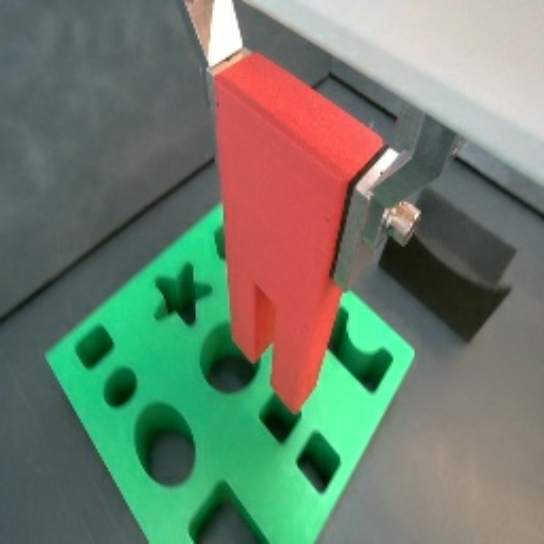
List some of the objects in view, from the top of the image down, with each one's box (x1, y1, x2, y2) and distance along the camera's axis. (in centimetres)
1. black curved block: [380, 189, 516, 340]; 41.1 cm
2. green shape sorting board: [47, 208, 412, 544]; 26.8 cm

